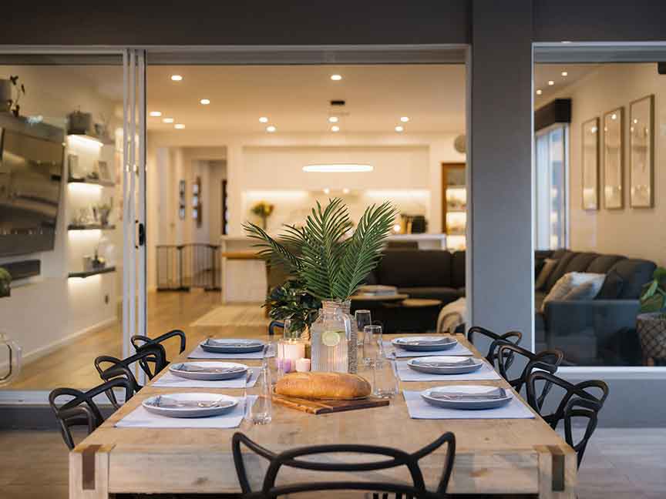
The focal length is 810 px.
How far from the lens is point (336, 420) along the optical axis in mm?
2125

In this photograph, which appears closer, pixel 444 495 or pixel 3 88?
pixel 444 495

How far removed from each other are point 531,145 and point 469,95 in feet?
1.59

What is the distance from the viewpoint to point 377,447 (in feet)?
5.66

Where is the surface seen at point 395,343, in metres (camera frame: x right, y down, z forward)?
(0.26, 0.40, 3.40)

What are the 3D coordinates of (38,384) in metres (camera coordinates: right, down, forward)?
(-1.83, 0.84, 5.04)

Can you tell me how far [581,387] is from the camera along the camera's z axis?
99.0 inches

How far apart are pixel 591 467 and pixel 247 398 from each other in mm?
2563

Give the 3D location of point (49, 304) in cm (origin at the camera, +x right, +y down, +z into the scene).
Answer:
(-181, 35, 515)

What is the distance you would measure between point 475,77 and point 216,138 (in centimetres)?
855

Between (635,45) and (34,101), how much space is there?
12.3ft

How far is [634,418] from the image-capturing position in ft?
16.1

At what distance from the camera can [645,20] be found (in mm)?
4891

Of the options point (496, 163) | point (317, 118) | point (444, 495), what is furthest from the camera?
point (317, 118)

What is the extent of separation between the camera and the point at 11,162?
5082mm

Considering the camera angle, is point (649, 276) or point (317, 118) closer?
point (649, 276)

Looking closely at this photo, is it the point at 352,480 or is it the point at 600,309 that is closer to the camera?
the point at 352,480

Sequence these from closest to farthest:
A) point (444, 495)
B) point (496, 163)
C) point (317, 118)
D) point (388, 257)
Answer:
1. point (444, 495)
2. point (496, 163)
3. point (388, 257)
4. point (317, 118)

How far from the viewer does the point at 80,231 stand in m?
5.32

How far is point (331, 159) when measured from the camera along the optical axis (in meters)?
13.3

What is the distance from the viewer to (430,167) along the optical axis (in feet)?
42.9

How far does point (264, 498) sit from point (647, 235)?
3.96 m

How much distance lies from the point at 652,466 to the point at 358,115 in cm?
749
